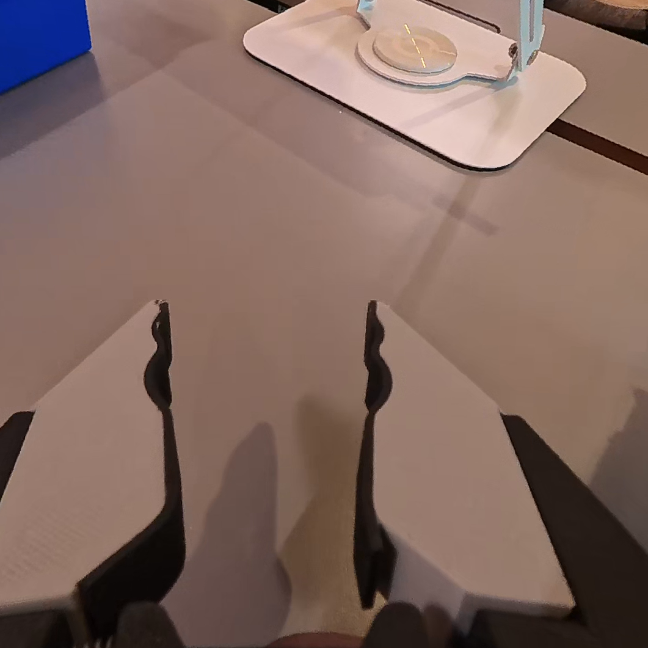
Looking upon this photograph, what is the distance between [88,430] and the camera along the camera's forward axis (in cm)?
8.2

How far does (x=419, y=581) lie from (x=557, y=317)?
0.229 m

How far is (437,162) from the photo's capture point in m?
0.332

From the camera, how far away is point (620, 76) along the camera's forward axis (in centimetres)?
42.2

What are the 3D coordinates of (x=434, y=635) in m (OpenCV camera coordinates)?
(0.015, 0.043, 0.067)

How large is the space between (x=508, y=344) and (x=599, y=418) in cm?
5.0

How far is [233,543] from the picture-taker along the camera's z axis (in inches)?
7.00

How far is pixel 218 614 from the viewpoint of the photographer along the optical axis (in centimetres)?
16.3

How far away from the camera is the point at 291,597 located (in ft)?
0.559

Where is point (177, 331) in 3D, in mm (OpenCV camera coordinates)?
(-72, 4, 228)

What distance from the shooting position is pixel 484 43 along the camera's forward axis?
0.421 metres

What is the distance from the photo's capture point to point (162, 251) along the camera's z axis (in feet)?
0.840

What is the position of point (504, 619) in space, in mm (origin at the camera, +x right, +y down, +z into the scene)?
(22, 37, 61)

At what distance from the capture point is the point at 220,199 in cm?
28.5
